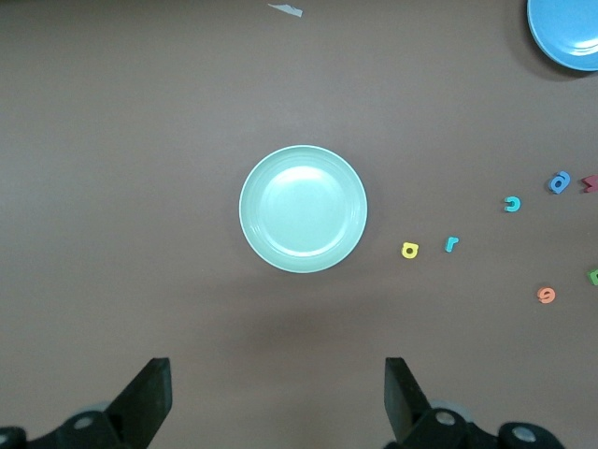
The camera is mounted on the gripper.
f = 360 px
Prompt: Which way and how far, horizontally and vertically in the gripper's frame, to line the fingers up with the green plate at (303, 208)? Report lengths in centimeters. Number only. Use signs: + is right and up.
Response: 1.2, 5.8

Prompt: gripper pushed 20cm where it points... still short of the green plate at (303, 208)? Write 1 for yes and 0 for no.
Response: 1

